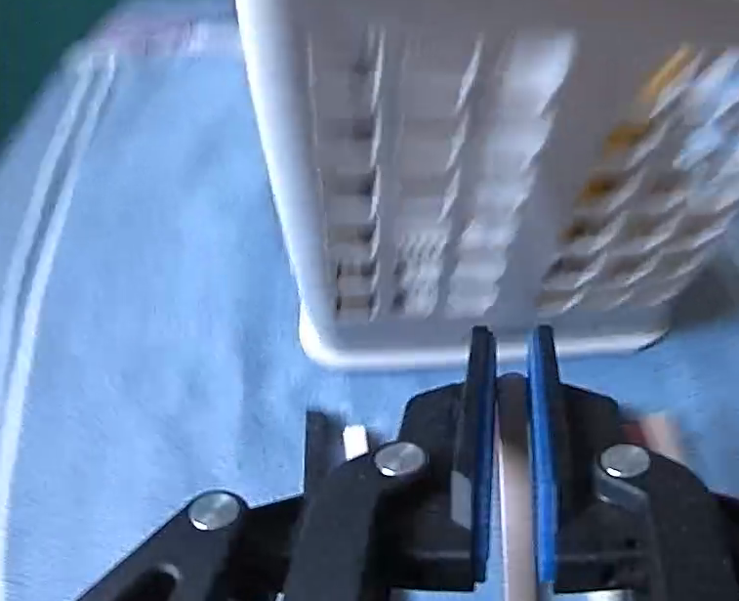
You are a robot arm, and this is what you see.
the white lattice utensil basket at (510, 119) camera distance: 10.7 cm
estimated depth of the white chopstick at (521, 598): 16.1 cm
farther target (pixel (223, 577), pixel (16, 332)): pixel (16, 332)
pixel (42, 406) z-depth: 19.6 cm
